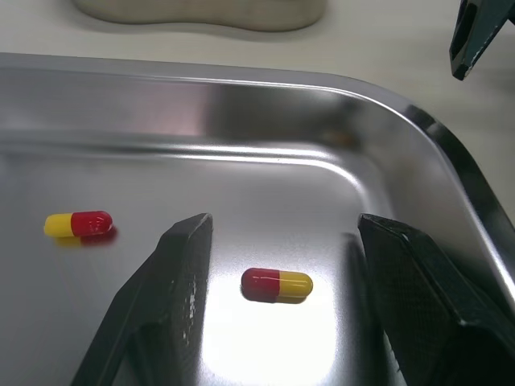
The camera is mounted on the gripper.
Q: Compute the depth of the red-and-yellow capsule at (77, 224) in camera coordinates. Report lengths in mm.
A: 96
Q: How long is the red-and-yellow capsule at (77, 224) please in mm?
A: 19
Q: Along the viewing direction, how far away is the tray in mm?
A: 127
